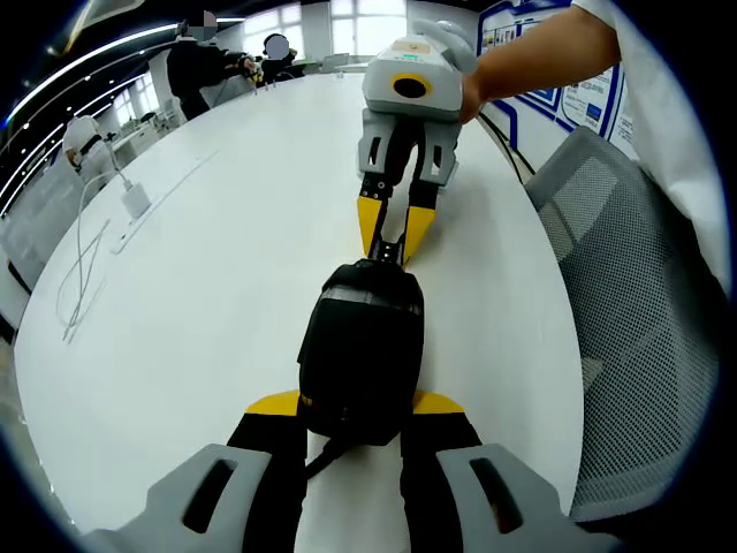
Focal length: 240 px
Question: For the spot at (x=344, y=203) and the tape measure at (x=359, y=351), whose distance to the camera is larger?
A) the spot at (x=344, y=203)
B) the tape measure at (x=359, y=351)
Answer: A

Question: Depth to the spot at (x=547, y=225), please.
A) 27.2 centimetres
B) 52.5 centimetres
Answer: A

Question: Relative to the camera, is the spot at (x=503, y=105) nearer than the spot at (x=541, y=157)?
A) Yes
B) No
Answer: B

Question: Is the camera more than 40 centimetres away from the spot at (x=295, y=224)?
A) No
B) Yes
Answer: A

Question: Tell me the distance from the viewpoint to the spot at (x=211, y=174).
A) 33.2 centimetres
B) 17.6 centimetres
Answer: A

